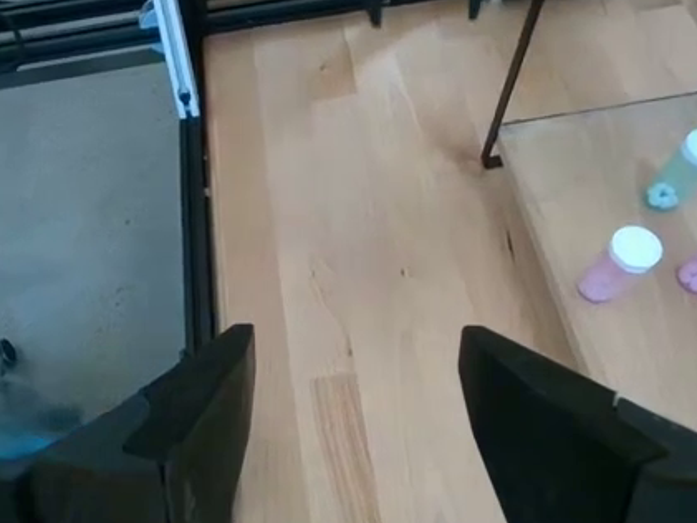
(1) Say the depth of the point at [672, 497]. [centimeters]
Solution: ~5.6 centimeters
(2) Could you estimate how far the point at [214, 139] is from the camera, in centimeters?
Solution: ~49.4 centimeters
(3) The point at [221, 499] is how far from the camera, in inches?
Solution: ~3.1 inches
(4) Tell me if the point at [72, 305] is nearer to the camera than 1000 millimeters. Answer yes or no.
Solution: no
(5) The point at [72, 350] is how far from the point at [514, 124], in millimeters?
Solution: ~1120 millimeters
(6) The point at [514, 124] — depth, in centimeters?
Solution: ~46.7 centimeters
